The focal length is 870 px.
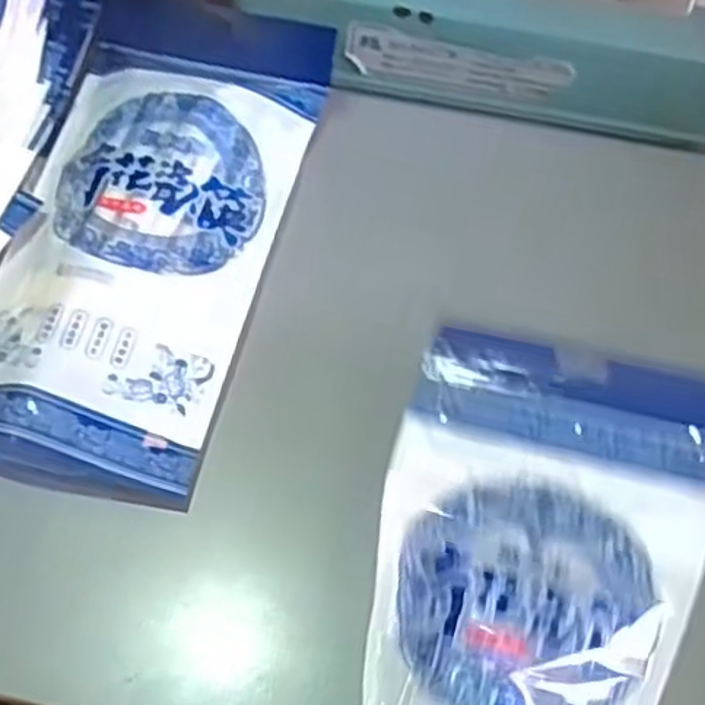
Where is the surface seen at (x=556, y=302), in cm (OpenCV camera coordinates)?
(13.9, -2.9, 61.1)

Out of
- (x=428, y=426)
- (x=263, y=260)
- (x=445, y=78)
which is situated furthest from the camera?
(x=445, y=78)

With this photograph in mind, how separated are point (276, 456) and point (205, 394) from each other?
13.3cm

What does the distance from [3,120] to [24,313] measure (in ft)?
0.41

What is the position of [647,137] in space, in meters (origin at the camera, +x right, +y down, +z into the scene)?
(0.187, -0.129, 0.592)

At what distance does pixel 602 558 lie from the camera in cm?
39.3

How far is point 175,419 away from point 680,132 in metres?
0.36

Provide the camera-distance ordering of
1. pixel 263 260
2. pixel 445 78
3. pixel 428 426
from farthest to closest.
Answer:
pixel 445 78 → pixel 263 260 → pixel 428 426

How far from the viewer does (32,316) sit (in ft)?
1.51

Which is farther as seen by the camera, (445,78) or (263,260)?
(445,78)

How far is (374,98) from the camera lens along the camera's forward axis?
585mm

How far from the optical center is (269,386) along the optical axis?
1.930ft

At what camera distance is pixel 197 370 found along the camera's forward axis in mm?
470

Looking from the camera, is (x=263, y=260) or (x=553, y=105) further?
(x=553, y=105)

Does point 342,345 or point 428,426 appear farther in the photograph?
point 342,345

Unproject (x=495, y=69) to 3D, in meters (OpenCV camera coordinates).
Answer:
(0.086, -0.163, 0.571)

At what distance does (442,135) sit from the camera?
0.60 metres

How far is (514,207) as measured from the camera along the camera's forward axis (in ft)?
2.01

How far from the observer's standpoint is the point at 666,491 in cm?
40.6

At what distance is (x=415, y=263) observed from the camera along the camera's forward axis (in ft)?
2.00

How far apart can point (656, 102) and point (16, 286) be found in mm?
390

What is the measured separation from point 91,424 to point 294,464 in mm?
184

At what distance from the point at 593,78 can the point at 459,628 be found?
0.36 metres
